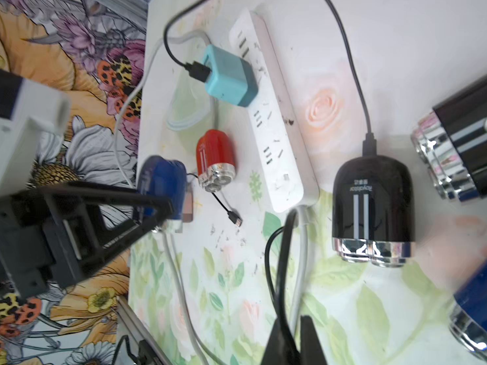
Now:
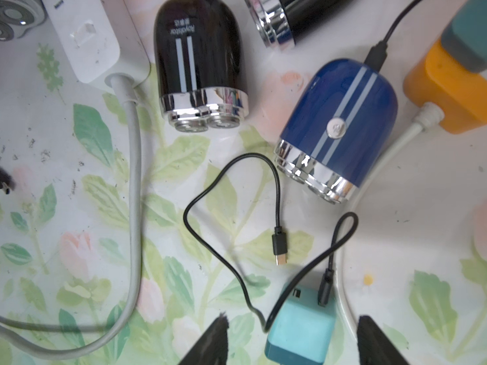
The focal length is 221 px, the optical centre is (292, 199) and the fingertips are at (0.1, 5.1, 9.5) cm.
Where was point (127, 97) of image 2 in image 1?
[303, 222]
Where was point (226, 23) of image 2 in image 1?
[403, 189]
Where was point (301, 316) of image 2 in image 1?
out of view
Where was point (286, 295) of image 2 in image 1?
out of view
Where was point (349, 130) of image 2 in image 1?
out of view
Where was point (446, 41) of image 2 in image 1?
out of view
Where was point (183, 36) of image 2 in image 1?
[361, 193]
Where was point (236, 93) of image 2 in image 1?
[405, 245]
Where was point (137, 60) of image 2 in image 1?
[312, 193]
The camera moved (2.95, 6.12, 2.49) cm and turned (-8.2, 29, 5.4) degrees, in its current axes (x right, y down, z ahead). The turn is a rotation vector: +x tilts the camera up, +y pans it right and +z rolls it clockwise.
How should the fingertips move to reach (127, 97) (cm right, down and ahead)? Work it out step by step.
In image 1: (303, 222)
Lens distortion: small, but non-square pixels can throw off triangulation
Depth by eye ≈ 16.2 cm
Right of the camera ≈ -12.1 cm
Down from the camera ≈ -7.0 cm
Offset = (right, down, depth) − fingertips = (-12.1, -7.0, 16.2) − (0.1, 5.1, 9.5) = (-12.2, -12.1, 6.7) cm
Would the fingertips close on that exact spot? no
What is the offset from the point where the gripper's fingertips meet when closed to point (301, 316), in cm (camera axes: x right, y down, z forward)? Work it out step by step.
In image 1: out of view, so can't triangulate
Depth by eye ≈ 14.5 cm
Right of the camera ≈ 0.6 cm
Down from the camera ≈ 7.1 cm
Offset = (right, down, depth) − fingertips = (0.6, 7.1, 14.5) − (0.1, 5.1, 9.5) = (0.5, 2.0, 5.0) cm
Would the fingertips close on that exact spot? no
